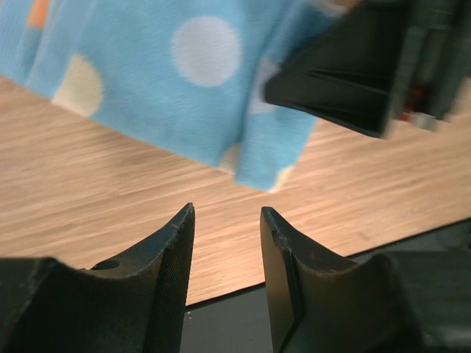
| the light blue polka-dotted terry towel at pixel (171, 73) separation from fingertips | 4.1 in |
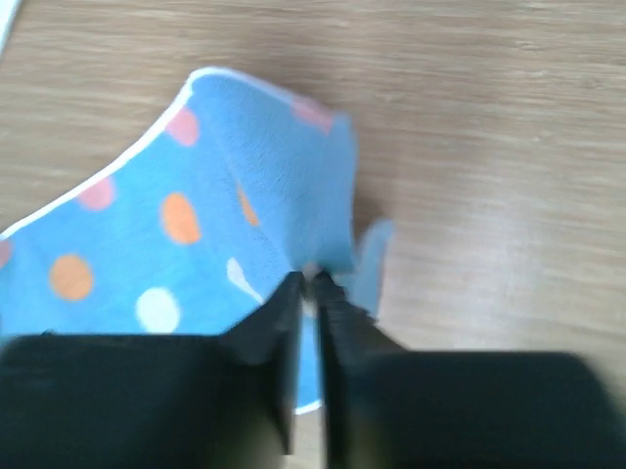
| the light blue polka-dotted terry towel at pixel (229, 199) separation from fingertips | 6.6 in |
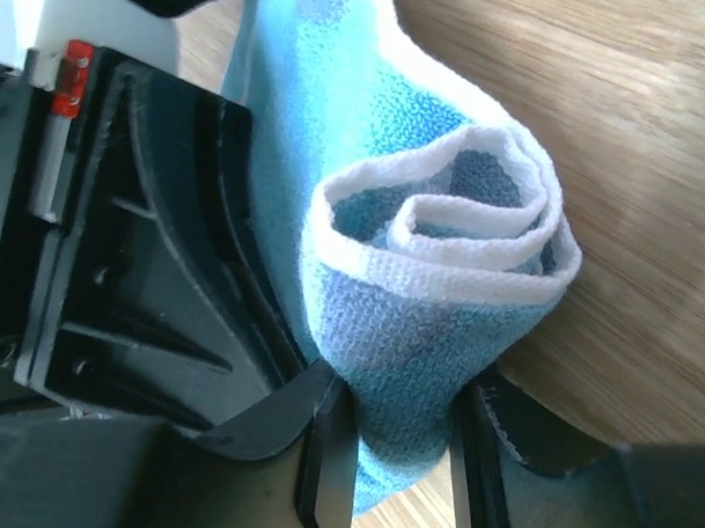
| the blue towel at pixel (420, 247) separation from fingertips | 2.5 in |
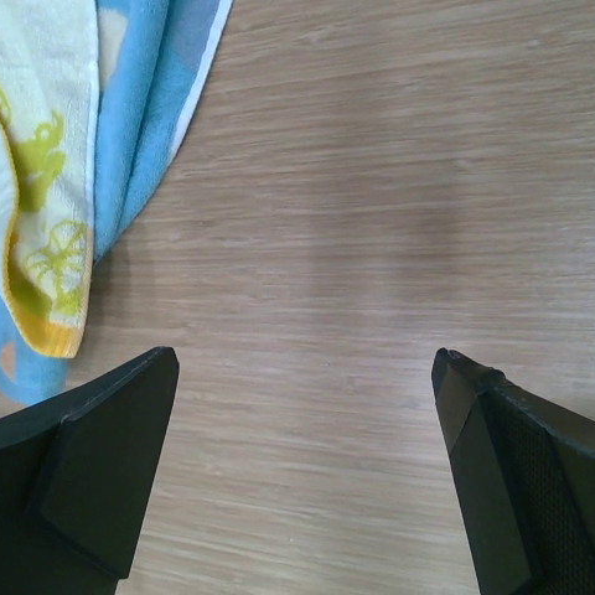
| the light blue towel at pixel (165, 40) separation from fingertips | 8.2 in |
